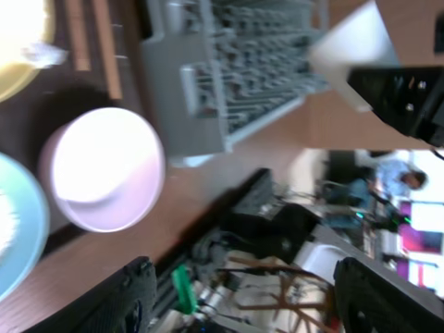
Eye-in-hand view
The separation between the fingertips and the pinkish bowl at 105,167 measures 28cm.
